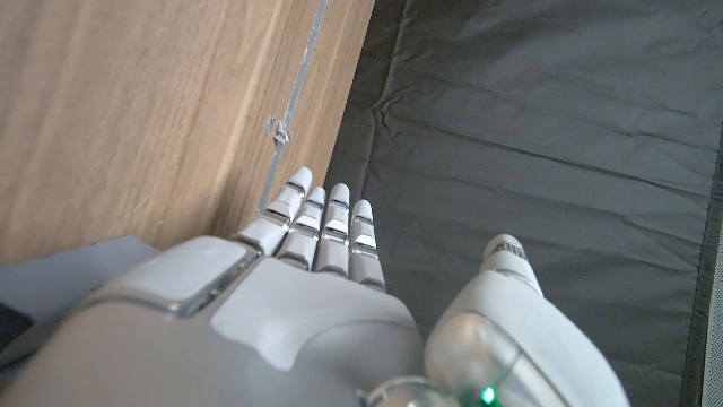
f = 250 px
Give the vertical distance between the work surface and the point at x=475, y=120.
About 286 mm.

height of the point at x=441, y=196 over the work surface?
About 249 mm.

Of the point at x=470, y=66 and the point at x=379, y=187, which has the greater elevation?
The point at x=470, y=66.

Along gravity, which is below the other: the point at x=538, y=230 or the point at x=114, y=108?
The point at x=114, y=108.

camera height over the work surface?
About 112 mm.

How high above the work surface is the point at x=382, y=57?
About 51 mm.

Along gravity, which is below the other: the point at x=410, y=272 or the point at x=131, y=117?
The point at x=131, y=117.

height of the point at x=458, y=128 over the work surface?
About 253 mm.

